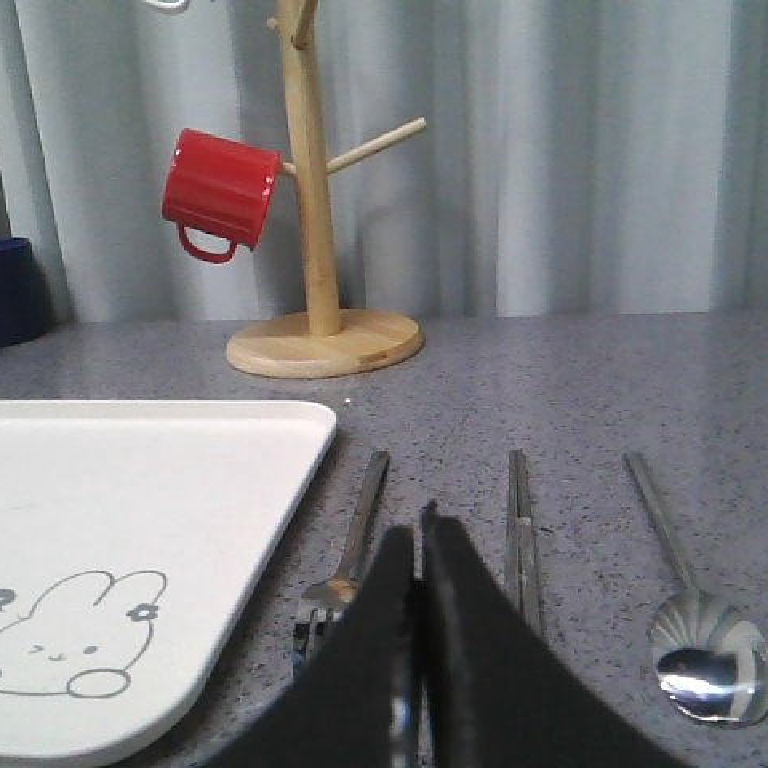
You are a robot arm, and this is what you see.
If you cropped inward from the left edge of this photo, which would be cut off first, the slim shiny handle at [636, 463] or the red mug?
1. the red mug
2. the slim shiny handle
1
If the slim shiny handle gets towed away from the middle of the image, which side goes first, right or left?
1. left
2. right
2
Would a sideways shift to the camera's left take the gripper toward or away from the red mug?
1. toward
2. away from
1
